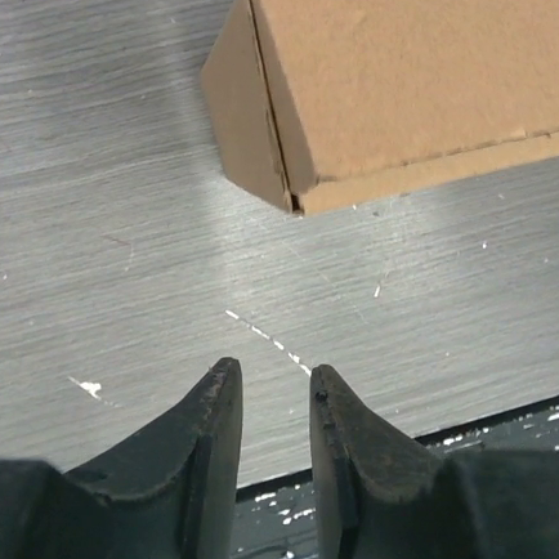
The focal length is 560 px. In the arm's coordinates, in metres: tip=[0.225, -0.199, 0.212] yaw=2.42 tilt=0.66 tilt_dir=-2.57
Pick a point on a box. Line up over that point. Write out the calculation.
Box: pixel (385, 93)
Where the gripper would land: (207, 257)
Offset right in the picture ≈ 0.024 m
Offset up in the picture ≈ 0.069 m
Picture right, in the arm's axes = (cos(yaw), sin(yaw)) = (cos(2.42), sin(2.42)) = (-0.751, 0.661)
Picture up, in the arm's axes = (-sin(yaw), cos(yaw)) = (-0.661, -0.751)
Move = offset right × picture right + offset up × picture up = 0.024 × (-0.751, 0.661) + 0.069 × (-0.661, -0.751) = (-0.064, -0.036) m
Goal = tip + move = (0.225, -0.199) + (-0.064, -0.036) = (0.161, -0.235) m
Length of the move = √((-0.064)² + (-0.036)²) = 0.073 m
Lined up to begin with (within 0.02 m)? 0.073 ≥ 0.02, so no
